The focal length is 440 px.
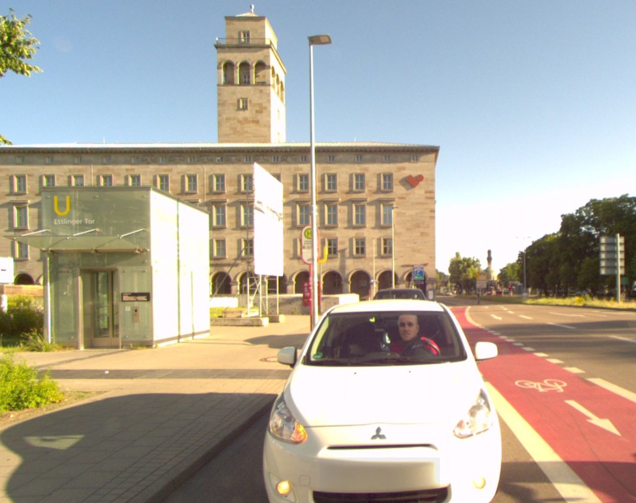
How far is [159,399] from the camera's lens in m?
7.14

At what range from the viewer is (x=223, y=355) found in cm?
1154

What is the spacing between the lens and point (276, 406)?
3.18m

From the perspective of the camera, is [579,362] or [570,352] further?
[570,352]

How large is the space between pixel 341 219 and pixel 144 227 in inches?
1787

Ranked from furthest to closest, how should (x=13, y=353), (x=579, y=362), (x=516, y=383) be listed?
1. (x=13, y=353)
2. (x=579, y=362)
3. (x=516, y=383)

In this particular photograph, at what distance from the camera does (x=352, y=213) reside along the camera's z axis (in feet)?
187

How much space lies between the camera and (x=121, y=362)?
36.0ft

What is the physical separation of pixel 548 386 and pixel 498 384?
86 centimetres

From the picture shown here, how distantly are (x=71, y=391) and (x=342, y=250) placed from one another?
4950 centimetres

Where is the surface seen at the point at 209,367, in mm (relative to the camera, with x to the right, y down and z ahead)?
(-2169, 2484, 9785)

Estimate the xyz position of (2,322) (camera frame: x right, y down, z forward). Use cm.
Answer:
(-955, 236, 1617)

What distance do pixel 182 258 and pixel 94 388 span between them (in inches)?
255

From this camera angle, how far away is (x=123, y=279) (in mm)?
12708

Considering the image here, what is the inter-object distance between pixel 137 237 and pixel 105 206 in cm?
114

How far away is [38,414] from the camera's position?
6.39m

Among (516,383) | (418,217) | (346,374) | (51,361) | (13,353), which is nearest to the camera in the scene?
(346,374)

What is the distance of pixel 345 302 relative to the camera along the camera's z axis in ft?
98.6

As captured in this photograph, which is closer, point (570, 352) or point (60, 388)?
point (60, 388)

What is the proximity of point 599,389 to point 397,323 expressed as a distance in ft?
14.8

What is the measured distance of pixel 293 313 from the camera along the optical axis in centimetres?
2881

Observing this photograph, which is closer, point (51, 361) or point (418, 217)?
point (51, 361)

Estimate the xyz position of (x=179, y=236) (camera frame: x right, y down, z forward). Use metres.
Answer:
(-3.81, -0.36, 14.10)
